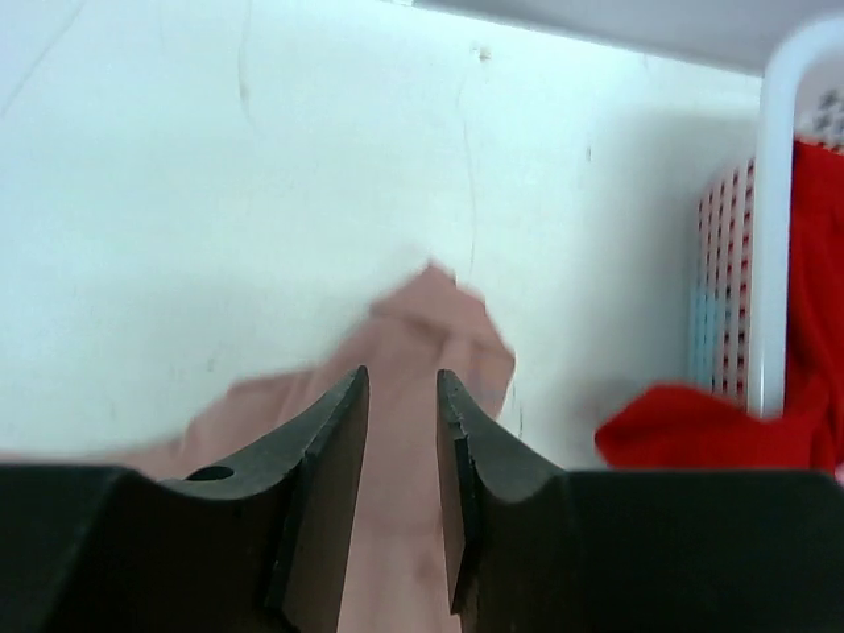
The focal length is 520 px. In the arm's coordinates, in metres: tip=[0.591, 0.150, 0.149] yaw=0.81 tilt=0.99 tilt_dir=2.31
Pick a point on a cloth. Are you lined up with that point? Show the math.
Cloth: pixel (678, 427)
Going straight down, the gripper lands at: (387, 379)
Error right in the image ≈ 0.106 m
Error up in the image ≈ -0.017 m
Image right, in the arm's axes = (cos(yaw), sin(yaw)) = (cos(0.81), sin(0.81)) = (0.689, 0.724)
Image up, in the arm's axes = (-sin(yaw), cos(yaw)) = (-0.724, 0.689)
Move = error right * image right + error up * image up = 0.106 * (0.689, 0.724) + (-0.017) * (-0.724, 0.689) = (0.085, 0.065) m
Goal = tip + move = (0.591, 0.150) + (0.085, 0.065) = (0.676, 0.215) m
Distance to move = sqrt(0.085^2 + 0.065^2) = 0.107 m
Lined up (within 0.02 m)? 0.107 >= 0.02, so no
